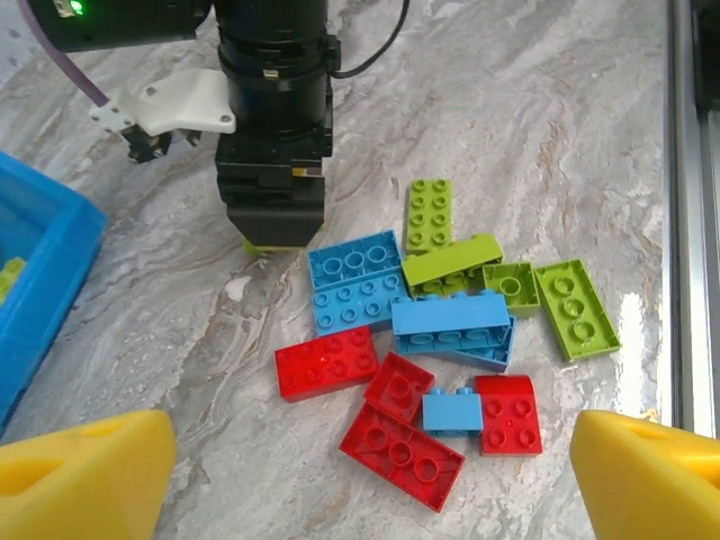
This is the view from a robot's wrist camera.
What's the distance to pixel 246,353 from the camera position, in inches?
Around 12.2 in.
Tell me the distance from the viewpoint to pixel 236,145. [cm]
Around 24.8 cm.
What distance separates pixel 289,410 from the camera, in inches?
Around 11.3 in.
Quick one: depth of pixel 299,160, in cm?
Around 24.7 cm.
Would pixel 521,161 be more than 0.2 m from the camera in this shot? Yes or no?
Yes.
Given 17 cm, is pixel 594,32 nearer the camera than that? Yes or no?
No.
